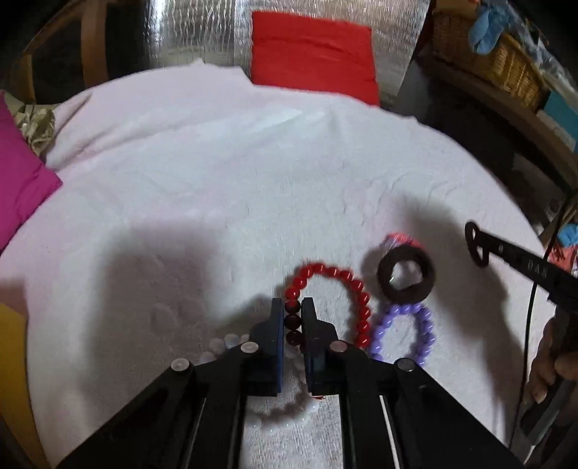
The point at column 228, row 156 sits 8.6 inches from the camera.
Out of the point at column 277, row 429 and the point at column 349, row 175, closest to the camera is the point at column 277, row 429.
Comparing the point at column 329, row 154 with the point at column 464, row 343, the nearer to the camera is the point at column 464, row 343.
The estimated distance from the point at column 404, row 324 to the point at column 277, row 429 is 4.1 inches.
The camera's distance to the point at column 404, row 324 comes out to 5.1 inches.
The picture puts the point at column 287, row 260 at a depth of 5.9 inches.
